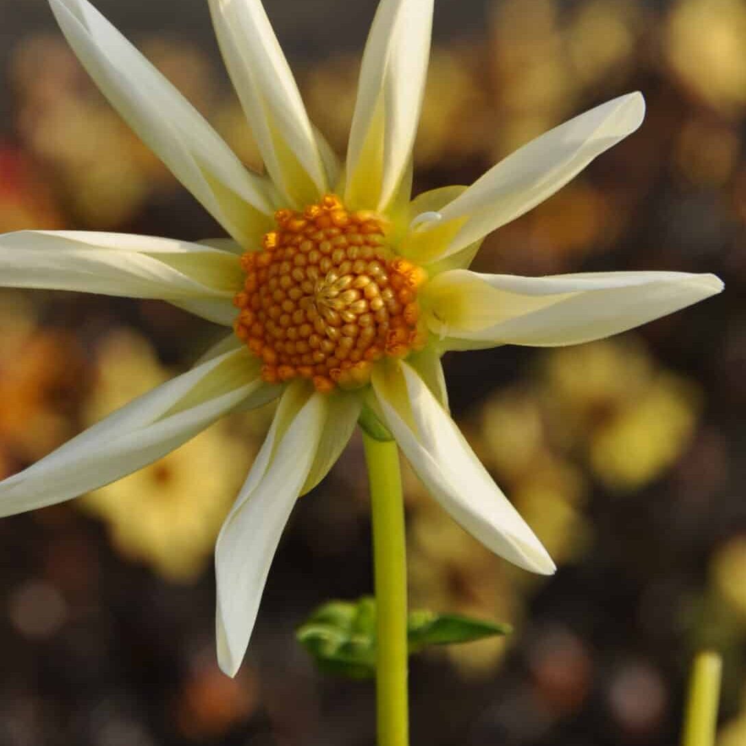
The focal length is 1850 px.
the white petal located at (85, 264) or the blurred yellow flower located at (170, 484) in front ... The white petal.
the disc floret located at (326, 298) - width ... 2 cm.
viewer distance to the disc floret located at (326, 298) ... 21 cm.
